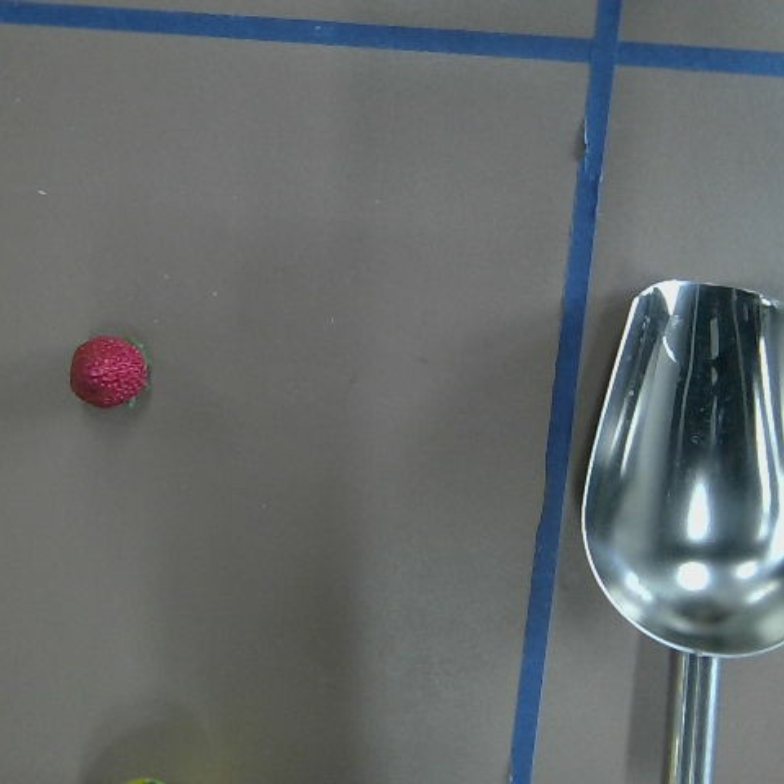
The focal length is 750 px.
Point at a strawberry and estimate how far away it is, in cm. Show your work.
Pixel: (108, 368)
Edge pixels: (71, 372), (147, 372)
Size in the image = 147 − 71 = 76 px
Actual size ≈ 3.1 cm
Distance from the camera = focal length × actual size / size in the image = 750 × 3.1 / 76 = 30.6 cm
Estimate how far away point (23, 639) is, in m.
0.350
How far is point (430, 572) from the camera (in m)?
0.336
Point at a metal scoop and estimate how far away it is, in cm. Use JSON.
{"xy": [714, 523], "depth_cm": 30.4}
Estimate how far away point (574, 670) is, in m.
0.334
